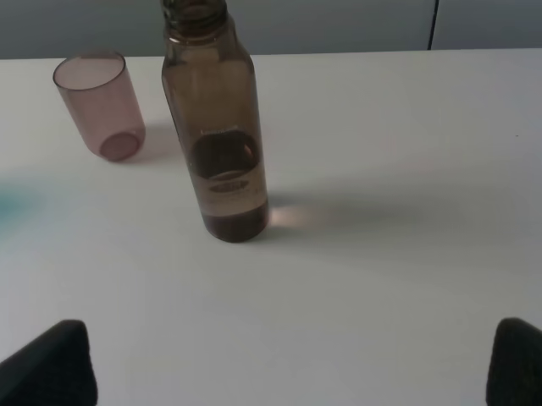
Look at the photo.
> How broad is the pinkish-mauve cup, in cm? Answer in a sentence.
I'd estimate 7.0 centimetres.
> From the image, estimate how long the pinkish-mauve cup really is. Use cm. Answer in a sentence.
I'd say 11.7 centimetres.
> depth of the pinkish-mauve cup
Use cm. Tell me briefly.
Roughly 52.2 centimetres.
